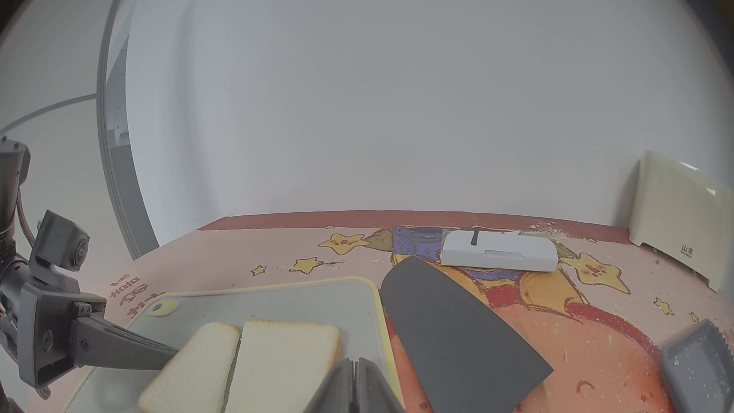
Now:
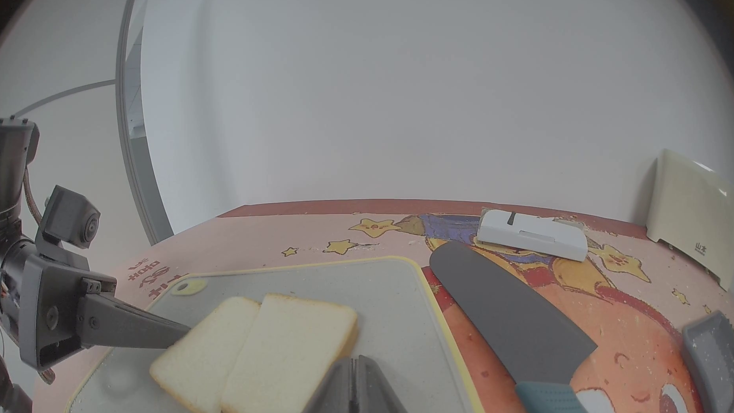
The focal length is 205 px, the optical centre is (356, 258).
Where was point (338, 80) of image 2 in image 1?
[313, 92]
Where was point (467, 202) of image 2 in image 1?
[443, 213]
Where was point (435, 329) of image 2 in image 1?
[380, 356]
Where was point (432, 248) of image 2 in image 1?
[394, 266]
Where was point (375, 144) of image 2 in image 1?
[349, 156]
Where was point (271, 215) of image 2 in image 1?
[248, 228]
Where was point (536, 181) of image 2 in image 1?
[512, 189]
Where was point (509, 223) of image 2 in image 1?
[473, 243]
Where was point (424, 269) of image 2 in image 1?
[379, 291]
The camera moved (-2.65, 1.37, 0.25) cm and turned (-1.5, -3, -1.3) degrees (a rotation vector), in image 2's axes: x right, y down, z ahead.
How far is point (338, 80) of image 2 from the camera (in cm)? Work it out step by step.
Same point in image 1: (313, 92)
Lens distortion: too large to triangulate
Estimated depth ≈ 33.0 cm
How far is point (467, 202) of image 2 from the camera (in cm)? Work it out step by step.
Same point in image 1: (443, 213)
Lens distortion: too large to triangulate
Estimated depth ≈ 33.3 cm
